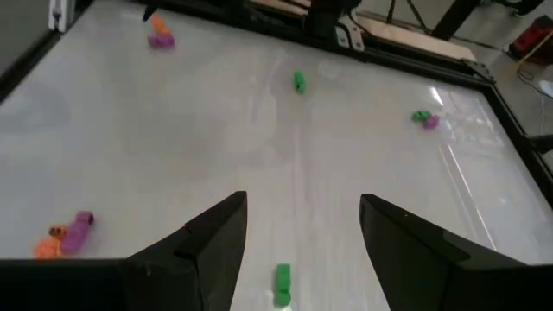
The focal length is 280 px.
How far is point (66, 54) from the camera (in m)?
0.345
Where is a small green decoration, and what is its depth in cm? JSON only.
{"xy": [300, 83], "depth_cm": 41.9}
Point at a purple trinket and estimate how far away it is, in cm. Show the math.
Position in the image: (78, 229)
Opposite edges: (67, 253), (85, 211)
Apparent size = √((85 - 67)² + (253 - 211)²) = 46 px
Real size ≈ 3.5 cm
Depth = focal length × real size / apparent size = 280 × 3.5 / 46 = 21.3 cm
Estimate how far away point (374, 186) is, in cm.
35.4
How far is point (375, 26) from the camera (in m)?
0.607
